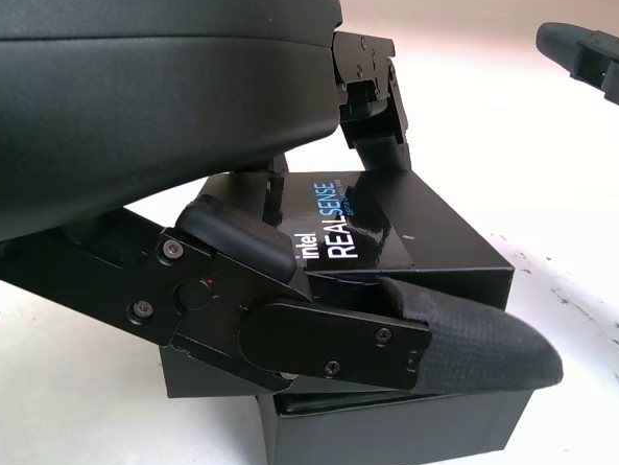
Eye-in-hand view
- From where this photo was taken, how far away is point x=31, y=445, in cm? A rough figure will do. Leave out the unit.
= 8
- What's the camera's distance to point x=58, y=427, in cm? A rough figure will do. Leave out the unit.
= 8
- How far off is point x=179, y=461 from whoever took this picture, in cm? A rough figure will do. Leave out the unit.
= 8
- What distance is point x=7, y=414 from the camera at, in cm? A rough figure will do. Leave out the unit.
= 8
